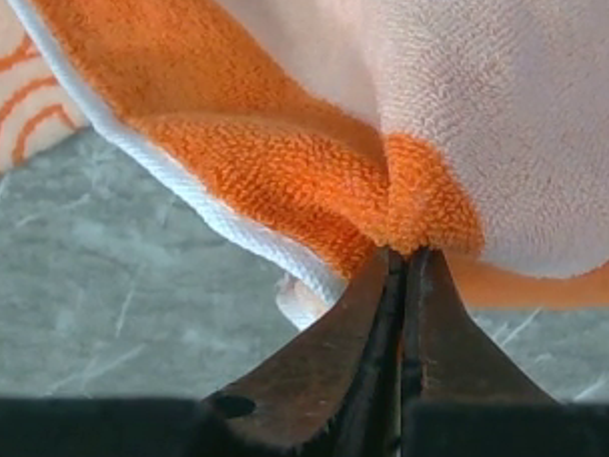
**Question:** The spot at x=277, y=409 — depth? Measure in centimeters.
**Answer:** About 7.7 centimeters

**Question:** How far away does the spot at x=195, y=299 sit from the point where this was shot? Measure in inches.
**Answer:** About 15.2 inches

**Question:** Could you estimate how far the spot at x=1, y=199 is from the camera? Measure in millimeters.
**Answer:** About 398 millimeters

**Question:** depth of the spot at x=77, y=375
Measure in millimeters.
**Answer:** About 433 millimeters

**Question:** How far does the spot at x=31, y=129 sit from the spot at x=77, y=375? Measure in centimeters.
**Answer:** About 13.9 centimeters

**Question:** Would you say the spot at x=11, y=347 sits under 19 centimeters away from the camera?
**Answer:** No

